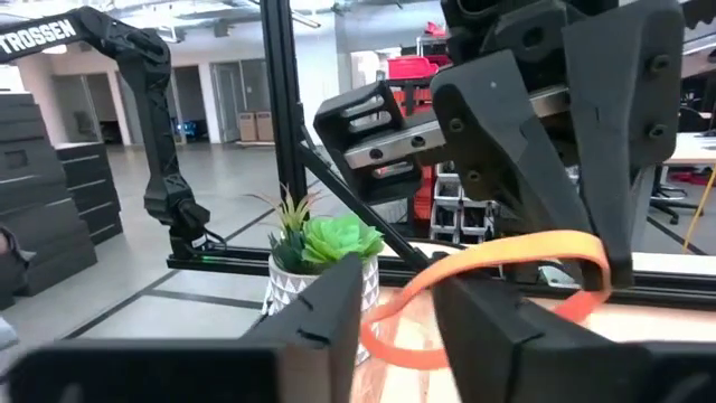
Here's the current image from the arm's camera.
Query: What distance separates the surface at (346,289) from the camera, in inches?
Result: 3.1in
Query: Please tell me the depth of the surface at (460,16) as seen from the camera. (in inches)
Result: 5.8in
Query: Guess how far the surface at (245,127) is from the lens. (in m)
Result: 5.319m
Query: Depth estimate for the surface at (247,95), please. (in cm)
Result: 526.5cm
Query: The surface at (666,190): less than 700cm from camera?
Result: yes
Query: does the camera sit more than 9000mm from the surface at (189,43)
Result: no
